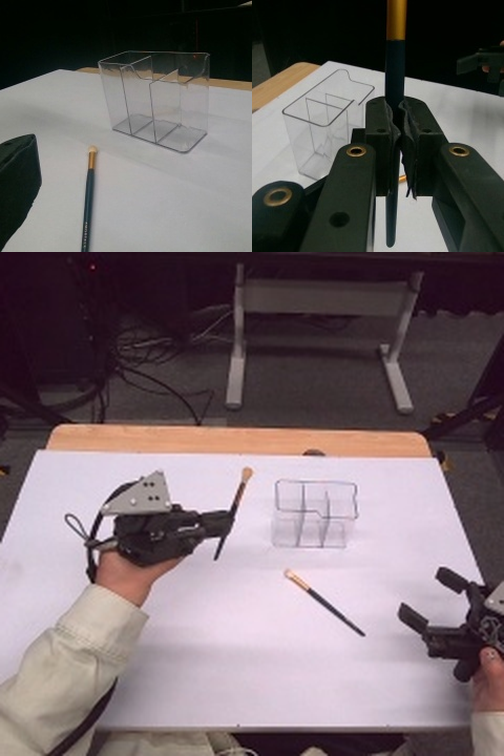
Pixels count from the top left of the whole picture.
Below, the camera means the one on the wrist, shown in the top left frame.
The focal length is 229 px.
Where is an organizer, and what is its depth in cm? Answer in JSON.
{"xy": [160, 100], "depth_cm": 25.1}
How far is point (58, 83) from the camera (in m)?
0.607
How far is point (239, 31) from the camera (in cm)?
153.7
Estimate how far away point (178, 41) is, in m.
1.941
